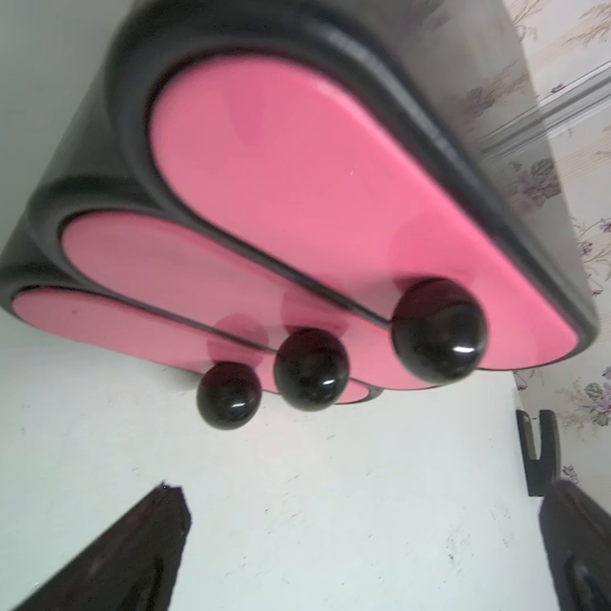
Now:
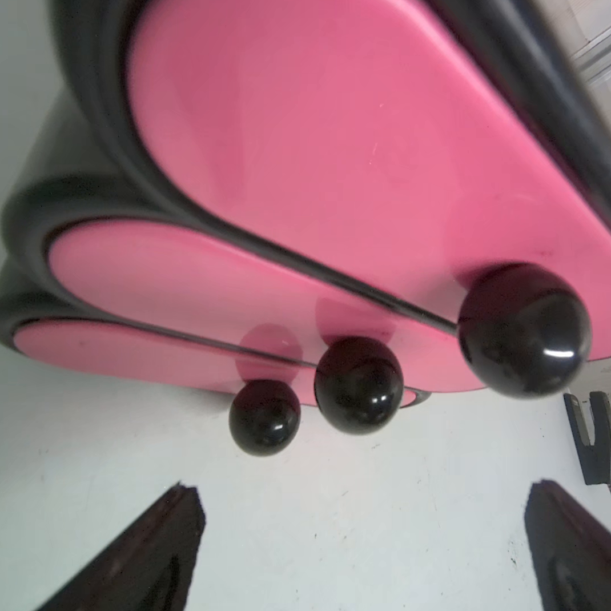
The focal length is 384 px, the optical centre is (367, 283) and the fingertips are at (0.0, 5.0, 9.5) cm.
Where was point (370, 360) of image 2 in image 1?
[322, 349]
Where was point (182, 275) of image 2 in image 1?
[170, 261]
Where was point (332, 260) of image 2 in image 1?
[295, 261]
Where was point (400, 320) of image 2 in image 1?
[350, 317]
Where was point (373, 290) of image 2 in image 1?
[329, 290]
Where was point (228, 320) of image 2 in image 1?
[206, 305]
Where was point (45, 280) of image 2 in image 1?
[55, 254]
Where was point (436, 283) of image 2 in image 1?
[378, 287]
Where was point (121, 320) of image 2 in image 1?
[113, 295]
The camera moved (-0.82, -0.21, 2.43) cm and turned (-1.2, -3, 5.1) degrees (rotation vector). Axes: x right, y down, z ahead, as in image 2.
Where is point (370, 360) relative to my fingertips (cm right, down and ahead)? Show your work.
Same point in image 1: (322, 349)
Lens distortion: small
With the camera's turn undone = (322, 349) rotated by (1.2, 3, -5.1) degrees = (348, 343)
Shift in x = 348 - 370 = -22 px
Pixels from centre = 348 - 367 = -19 px
Depth = (focal length * move right - pixels from centre * move ahead) / shift = (384 * (-0.82) - (-19) * 2.43) / (-22) = (-314.88 - (-46.17)) / (-22) = -268.71 / (-22) = 12.2 cm
Right of the camera = (x - centre x) * depth / focal length = (370 - 367) * 12.2 / 384 = 0.1 cm
Down from the camera = (y - centre y) * depth / focal length = (360 - 283) * 12.2 / 384 = 2.4 cm
Offset = (right, down, depth) - fingertips = (0.1, 2.4, 12.2) - (0.0, 5.0, 9.5) = (0.1, -2.6, 2.7) cm
Between the fingers? no
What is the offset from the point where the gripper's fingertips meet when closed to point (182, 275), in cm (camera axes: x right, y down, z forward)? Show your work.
Same point in image 1: (170, 261)
Lens distortion: small
With the camera's turn undone = (170, 261) rotated by (1.2, 3, -5.1) degrees = (193, 270)
Shift in x = 193 - 182 = 11 px
Pixels from centre = 193 - 367 = -174 px
Depth = (focal length * move right - pixels from centre * move ahead) / shift = (384 * (-0.82) - (-174) * 2.43) / 11 = (-314.88 - (-422.82)) / 11 = 107.94 / 11 = 9.8 cm
Right of the camera = (x - centre x) * depth / focal length = (182 - 367) * 9.8 / 384 = -4.7 cm
Down from the camera = (y - centre y) * depth / focal length = (275 - 283) * 9.8 / 384 = -0.2 cm
Offset = (right, down, depth) - fingertips = (-4.7, -0.2, 9.8) - (0.0, 5.0, 9.5) = (-4.7, -5.2, 0.3) cm
Between the fingers? no
